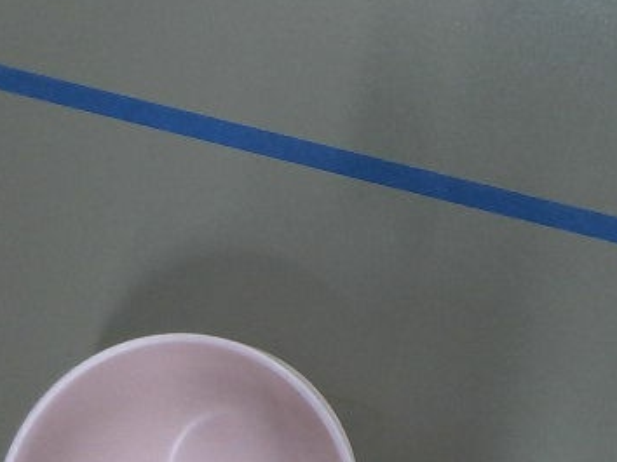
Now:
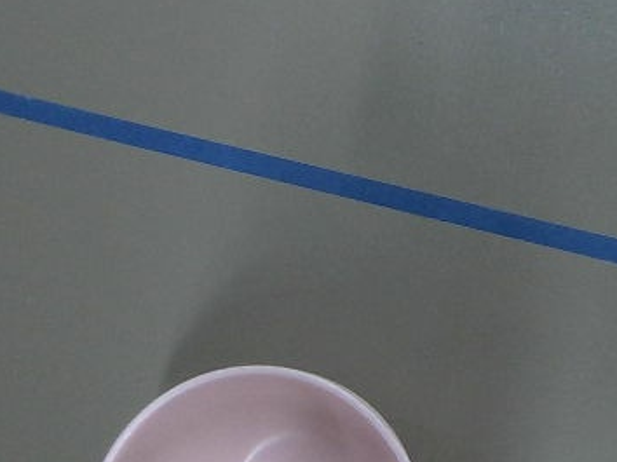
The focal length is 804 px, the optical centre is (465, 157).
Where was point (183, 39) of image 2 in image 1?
out of view
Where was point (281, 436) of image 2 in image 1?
[217, 412]
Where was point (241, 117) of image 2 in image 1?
[181, 76]
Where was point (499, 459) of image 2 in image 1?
[448, 438]
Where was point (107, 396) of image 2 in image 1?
[33, 369]
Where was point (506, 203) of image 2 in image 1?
[460, 168]
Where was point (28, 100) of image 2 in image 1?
out of view
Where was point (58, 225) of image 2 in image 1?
out of view
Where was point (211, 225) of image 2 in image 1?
[148, 189]
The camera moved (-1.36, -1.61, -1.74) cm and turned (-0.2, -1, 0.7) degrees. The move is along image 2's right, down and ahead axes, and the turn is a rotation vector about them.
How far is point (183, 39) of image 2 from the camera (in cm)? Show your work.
In image 1: out of view, so can't triangulate
Depth ≈ 35.6 cm
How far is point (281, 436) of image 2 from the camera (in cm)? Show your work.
In image 1: (217, 412)
Lens distortion: small
Corrected for the turn = (217, 412) rotated by (0.2, 1, -0.7) degrees = (236, 411)
Shift in x = 236 − 281 = -45 px
Pixels from centre = 236 − 465 = -229 px
Depth = (focal length × move right − pixels from centre × move ahead) / shift = (804 × (-1.36) − (-229) × (-1.74)) / (-45) = (-1093.44 − 398.46) / (-45) = -1491.9 / (-45) = 33.2 cm
